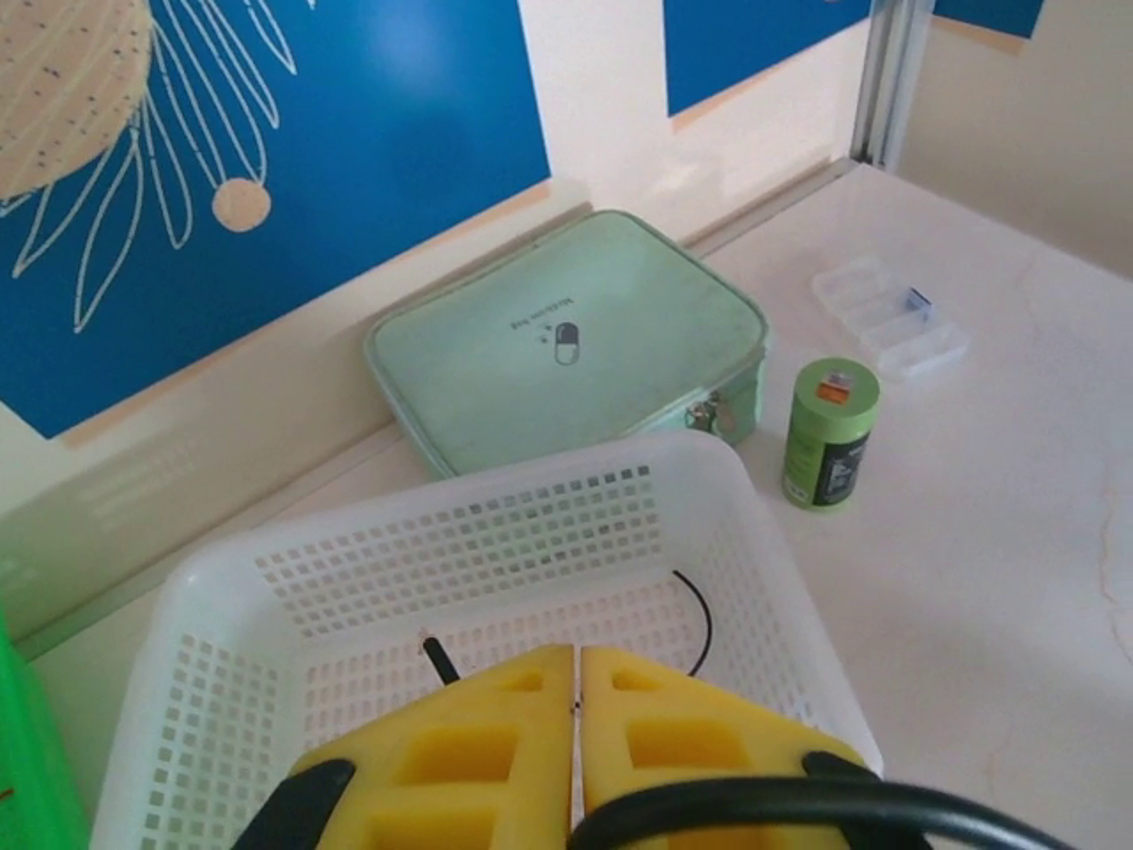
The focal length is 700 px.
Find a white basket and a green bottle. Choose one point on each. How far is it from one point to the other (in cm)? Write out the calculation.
White basket: at (285, 638), depth ≈ 45.4 cm
Green bottle: at (836, 388), depth ≈ 41.8 cm
Gap in the image plane ≈ 38.2 cm
Depth gap = 45.4 - 41.8 = 3.6 cm
Total distance = √(gap in the image plane² + depth gap²) = √(38.2² + 3.6²) = 38.4 cm
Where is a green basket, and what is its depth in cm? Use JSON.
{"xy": [41, 810], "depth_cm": 34.8}
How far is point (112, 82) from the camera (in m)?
0.374
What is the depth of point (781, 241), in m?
0.674
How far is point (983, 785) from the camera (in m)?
0.368
